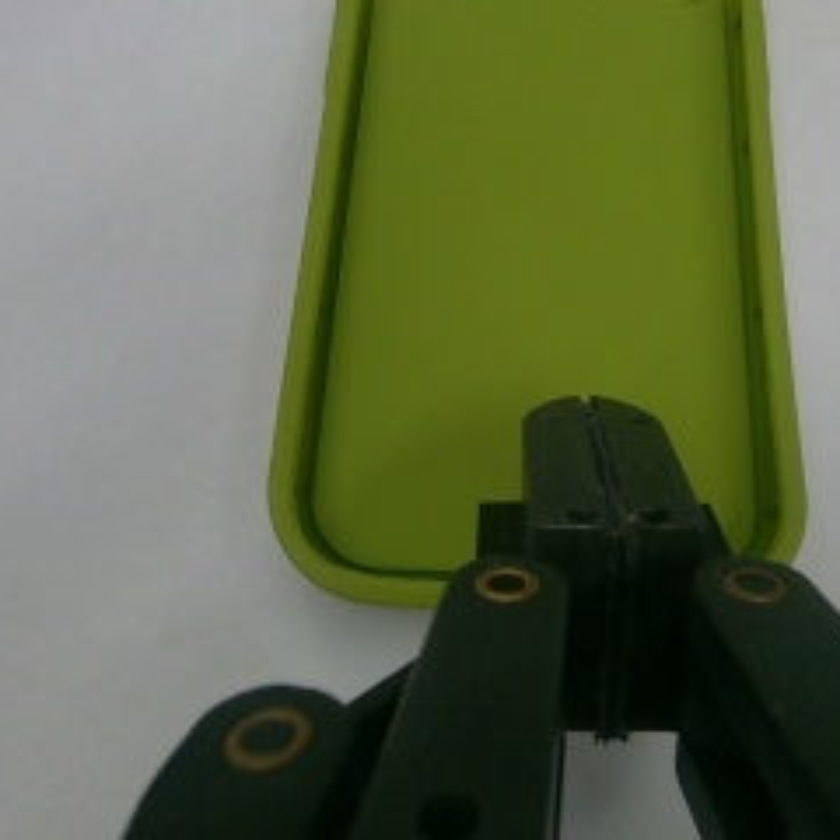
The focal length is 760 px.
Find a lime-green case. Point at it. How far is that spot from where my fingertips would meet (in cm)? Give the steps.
Where the fingertips would meet: pixel (573, 470), depth: about 11.4 cm
Lime-green case: pixel (540, 257), depth: about 12.1 cm
Forward = object depth - fingertip depth = 12.1 - 11.4 = 0.7 cm
Right of the fingertips: about -0.5 cm
Down from the fingertips: about -3.3 cm
Distance = sqrt(forward^2 + right^2 + down^2) = sqrt(0.7^2 + (-0.5)^2 + (-3.3)^2) = 3.4 cm
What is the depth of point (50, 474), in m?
0.117
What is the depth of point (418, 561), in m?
0.103
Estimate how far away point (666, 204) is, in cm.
13.3
